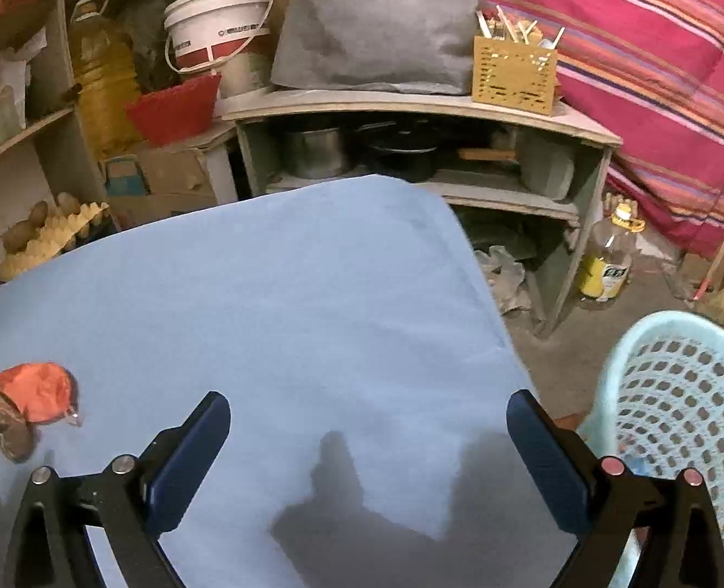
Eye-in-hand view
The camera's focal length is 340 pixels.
can see the plastic bottle: yes
the surface at 417,412 to the surface at 281,372 straight line (meters): 0.087
camera range to the surface at 625,112 (meters): 0.655
